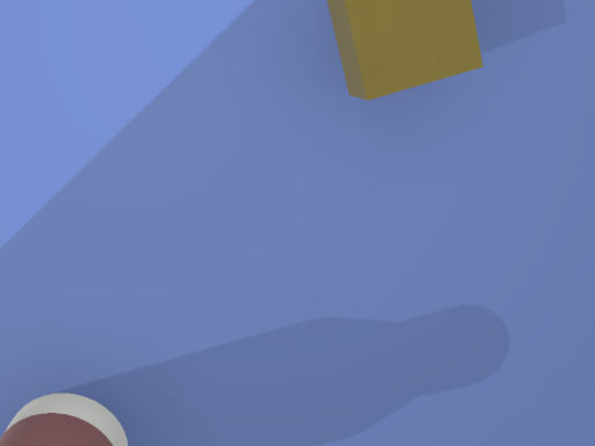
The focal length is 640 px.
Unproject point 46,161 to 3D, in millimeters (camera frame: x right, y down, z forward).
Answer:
(-89, -22, 221)

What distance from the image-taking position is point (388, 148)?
230 millimetres

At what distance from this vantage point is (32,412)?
0.756 ft

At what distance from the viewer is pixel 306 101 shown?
22.3cm

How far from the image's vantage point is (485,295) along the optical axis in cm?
24.6

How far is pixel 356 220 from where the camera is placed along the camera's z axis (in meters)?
0.235

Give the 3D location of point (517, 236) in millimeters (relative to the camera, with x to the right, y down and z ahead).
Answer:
(79, 5, 241)

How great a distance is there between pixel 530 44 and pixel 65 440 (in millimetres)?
208

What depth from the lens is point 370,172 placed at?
23.1 cm

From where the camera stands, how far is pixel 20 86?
0.702 ft

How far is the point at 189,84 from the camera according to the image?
0.219 metres
